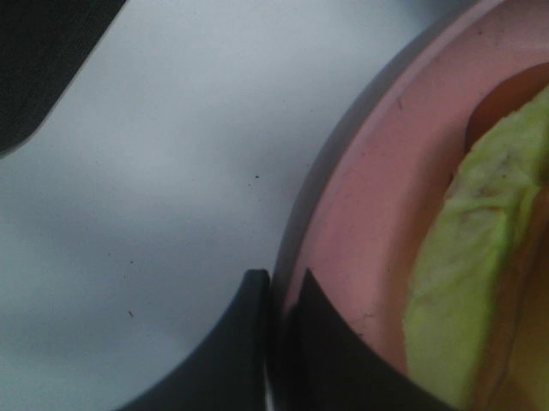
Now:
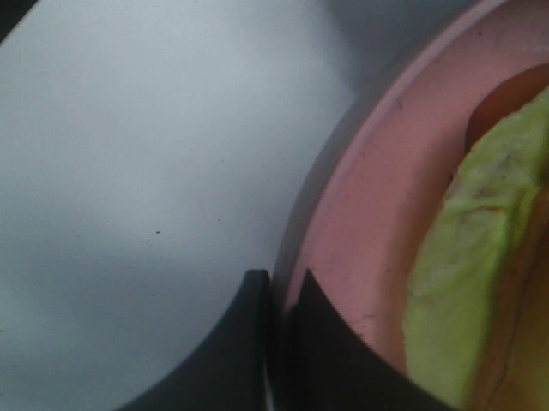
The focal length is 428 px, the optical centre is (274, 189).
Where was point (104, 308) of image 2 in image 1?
[213, 242]
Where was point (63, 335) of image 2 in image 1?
[180, 264]
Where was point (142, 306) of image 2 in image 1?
[244, 240]
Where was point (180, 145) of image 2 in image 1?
[277, 95]
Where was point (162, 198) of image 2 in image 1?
[261, 144]
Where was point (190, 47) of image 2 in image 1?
[288, 0]
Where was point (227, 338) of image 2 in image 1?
on the gripper
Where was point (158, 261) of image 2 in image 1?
[257, 201]
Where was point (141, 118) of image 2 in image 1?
[245, 70]
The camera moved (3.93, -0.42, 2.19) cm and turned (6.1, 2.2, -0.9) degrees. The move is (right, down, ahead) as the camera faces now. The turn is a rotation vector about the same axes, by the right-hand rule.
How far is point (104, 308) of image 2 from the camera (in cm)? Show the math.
Same point in image 1: (213, 242)
Lens distortion: small
With the camera's turn undone = (213, 242) rotated by (-6.1, -2.2, 0.9) degrees = (194, 288)
Disparity in x = 194 - 104 = 90 px
Pixels from centre = 194 - 274 = -80 px
Depth = (focal length * move right - pixels from centre * move ahead) / disparity = (428 * 3.93 - (-80) * 2.19) / 90 = (1682.04 - (-175.2)) / 90 = 1857.24 / 90 = 20.6 cm
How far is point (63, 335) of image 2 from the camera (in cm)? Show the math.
Same point in image 1: (180, 264)
Lens distortion: small
With the camera's turn undone = (180, 264) rotated by (-6.1, -2.2, 0.9) degrees = (158, 311)
Disparity in x = 158 - 63 = 95 px
Pixels from centre = 158 - 274 = -116 px
Depth = (focal length * move right - pixels from centre * move ahead) / disparity = (428 * 3.93 - (-116) * 2.19) / 95 = (1682.04 - (-254.04)) / 95 = 1936.08 / 95 = 20.4 cm
